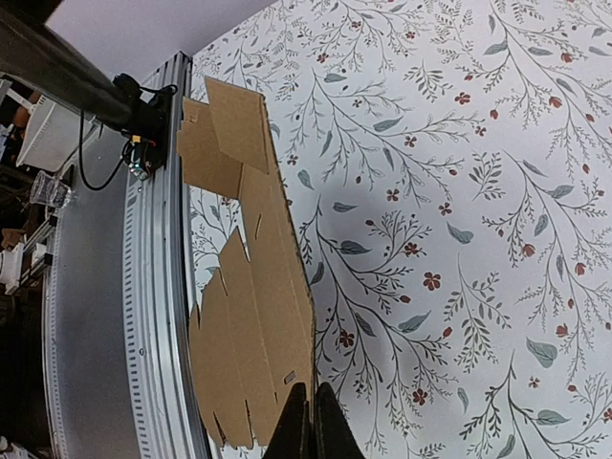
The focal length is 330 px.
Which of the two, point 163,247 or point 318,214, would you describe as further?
point 163,247

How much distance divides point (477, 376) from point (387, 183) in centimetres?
20.3

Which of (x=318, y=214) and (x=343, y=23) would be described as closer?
(x=318, y=214)

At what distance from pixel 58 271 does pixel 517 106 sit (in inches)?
36.59

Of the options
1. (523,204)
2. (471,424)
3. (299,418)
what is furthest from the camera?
(523,204)

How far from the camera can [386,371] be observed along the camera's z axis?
0.270 m

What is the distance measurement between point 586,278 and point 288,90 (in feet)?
1.370

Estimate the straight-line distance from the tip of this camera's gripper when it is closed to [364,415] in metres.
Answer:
0.217

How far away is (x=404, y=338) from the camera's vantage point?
0.272 m

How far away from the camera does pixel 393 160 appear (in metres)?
0.326

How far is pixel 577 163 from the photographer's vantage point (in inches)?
9.23

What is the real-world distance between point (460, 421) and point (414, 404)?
0.045m

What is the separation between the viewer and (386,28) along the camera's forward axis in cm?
38.3

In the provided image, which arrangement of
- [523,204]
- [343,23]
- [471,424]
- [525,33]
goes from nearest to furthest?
[471,424] → [523,204] → [525,33] → [343,23]

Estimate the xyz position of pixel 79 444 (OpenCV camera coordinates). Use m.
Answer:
(-0.462, 0.439, 0.448)

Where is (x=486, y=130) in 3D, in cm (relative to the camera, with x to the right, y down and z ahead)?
(18.1, -9.8, 28.7)

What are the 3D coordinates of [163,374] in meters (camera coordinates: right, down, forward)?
(-0.197, 0.201, 0.388)

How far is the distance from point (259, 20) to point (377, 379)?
1.983 ft

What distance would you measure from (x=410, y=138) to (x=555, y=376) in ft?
0.889

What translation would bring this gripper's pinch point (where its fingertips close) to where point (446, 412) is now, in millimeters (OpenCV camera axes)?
(119, 107, 141)

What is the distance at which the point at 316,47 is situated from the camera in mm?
430

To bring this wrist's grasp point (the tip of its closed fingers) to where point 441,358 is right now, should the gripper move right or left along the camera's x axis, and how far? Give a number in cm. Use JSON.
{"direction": "right", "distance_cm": 11.5}

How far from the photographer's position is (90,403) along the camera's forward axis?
0.455 m

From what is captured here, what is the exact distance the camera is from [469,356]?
0.793 ft

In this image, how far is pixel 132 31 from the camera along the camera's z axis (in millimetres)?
545

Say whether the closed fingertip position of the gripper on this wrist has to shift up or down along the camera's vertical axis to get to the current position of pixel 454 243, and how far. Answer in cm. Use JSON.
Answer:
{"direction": "up", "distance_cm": 3.9}

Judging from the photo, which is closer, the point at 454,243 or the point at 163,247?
the point at 454,243
